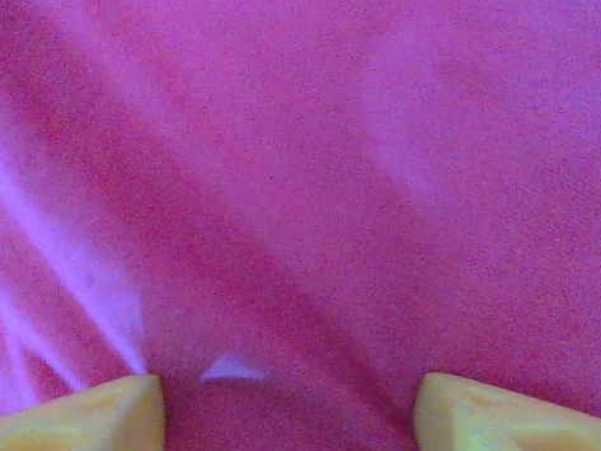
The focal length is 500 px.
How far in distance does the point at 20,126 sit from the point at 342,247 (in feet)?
0.201

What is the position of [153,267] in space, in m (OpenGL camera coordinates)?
(-0.026, -0.007, -0.087)

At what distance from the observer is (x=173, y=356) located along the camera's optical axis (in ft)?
0.294

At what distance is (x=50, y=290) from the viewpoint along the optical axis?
0.094m

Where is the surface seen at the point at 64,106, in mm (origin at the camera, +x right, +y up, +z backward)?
(-43, 22, -88)

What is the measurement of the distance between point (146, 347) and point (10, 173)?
1.58 inches

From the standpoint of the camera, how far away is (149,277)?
8.7cm

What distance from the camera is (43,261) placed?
0.306ft

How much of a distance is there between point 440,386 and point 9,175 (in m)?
0.085

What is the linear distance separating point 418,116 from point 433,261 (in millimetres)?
23

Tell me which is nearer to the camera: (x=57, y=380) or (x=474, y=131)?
(x=474, y=131)

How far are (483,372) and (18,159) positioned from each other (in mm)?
90

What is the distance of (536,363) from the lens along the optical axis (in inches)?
3.35

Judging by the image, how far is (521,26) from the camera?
0.072m

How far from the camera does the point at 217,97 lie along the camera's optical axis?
83 millimetres

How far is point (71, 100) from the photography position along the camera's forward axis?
8.8 centimetres

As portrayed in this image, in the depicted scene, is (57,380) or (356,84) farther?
(57,380)

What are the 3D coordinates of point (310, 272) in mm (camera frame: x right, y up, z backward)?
(2, -8, -85)

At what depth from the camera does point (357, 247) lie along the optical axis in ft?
0.273

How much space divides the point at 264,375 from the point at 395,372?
2.3cm
